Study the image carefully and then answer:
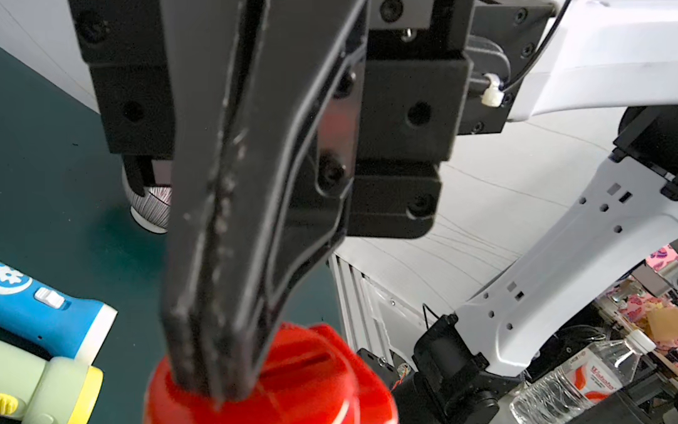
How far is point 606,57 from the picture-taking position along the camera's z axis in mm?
262

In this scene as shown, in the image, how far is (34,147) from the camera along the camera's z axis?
1.308ft

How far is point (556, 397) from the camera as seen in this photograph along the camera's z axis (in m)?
0.771

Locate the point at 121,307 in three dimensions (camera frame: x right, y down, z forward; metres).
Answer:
(-0.191, 0.079, 0.338)

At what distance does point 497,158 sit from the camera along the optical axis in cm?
72.4

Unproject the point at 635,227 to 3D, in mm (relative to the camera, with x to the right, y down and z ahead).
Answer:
(227, 14, 384)

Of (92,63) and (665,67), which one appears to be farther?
(665,67)

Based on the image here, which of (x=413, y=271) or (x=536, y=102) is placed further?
(x=413, y=271)

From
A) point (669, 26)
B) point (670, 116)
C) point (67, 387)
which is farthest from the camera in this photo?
point (670, 116)

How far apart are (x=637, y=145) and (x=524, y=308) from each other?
15.4cm

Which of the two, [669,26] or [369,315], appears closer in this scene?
[669,26]

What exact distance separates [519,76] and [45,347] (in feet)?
1.054

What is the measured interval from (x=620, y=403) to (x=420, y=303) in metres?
0.336

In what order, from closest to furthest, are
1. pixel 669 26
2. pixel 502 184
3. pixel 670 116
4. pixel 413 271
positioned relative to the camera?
pixel 669 26 → pixel 670 116 → pixel 502 184 → pixel 413 271

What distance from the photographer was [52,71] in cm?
54.2

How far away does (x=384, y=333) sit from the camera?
666 mm

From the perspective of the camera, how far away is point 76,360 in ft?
0.787

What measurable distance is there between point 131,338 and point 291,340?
31.0 cm

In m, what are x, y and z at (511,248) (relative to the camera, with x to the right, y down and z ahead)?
(0.287, 0.062, 0.797)

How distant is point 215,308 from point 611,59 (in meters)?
0.278

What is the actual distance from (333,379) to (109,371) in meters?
0.294

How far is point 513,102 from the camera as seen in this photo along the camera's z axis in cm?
25.7

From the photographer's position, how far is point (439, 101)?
0.358 feet
